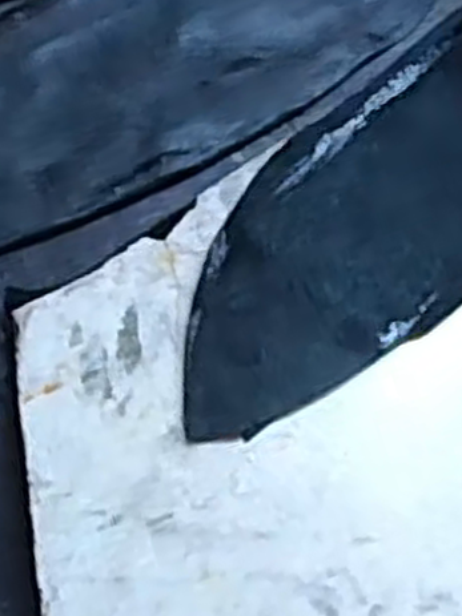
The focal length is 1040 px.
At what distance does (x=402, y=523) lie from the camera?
28.3 cm

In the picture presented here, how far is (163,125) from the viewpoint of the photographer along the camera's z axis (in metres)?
0.344

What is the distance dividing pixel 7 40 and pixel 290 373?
0.158 m

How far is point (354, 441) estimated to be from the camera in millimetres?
290

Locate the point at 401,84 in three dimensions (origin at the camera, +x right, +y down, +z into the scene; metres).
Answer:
(0.054, -0.071, 0.324)

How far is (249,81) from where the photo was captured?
1.154 ft

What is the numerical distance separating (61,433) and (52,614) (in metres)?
0.047

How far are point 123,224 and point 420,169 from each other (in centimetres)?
9.6

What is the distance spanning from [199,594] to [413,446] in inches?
2.78

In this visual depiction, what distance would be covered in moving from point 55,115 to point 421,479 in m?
0.165

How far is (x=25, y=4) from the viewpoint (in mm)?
360

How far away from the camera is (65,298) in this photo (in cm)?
30.2

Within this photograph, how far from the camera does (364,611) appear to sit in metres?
0.275

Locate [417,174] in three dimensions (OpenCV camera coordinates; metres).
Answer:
(0.057, -0.041, 0.316)

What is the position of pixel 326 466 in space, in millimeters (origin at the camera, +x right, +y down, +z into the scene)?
(26, 43, 287)

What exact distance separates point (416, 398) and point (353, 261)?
43 mm

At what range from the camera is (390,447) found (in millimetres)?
290

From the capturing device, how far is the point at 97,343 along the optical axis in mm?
298

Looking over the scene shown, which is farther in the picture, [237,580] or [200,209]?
[200,209]
